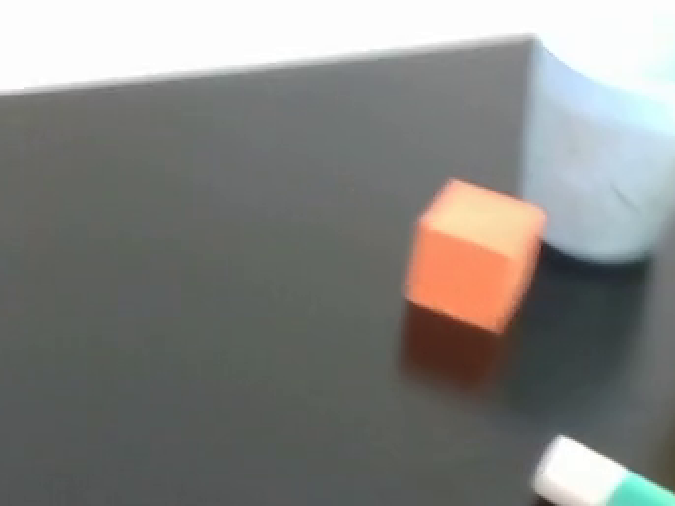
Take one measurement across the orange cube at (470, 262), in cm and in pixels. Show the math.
Actual span: about 5.0 cm
Edges: (451, 319), (494, 192)
Span in the image = sqrt((494 - 451)^2 + (319 - 192)^2) = 134 px
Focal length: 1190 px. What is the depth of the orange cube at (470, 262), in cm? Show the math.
Depth = focal length * actual span / span in the image = 1190 * 5.0 / 134 = 44.4 cm
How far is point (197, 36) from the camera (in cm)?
62.6
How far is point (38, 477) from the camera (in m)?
0.376
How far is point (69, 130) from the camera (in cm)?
56.1
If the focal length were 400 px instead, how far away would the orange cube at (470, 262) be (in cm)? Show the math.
Depth = focal length * actual span / span in the image = 400 * 5.0 / 134 = 14.9 cm
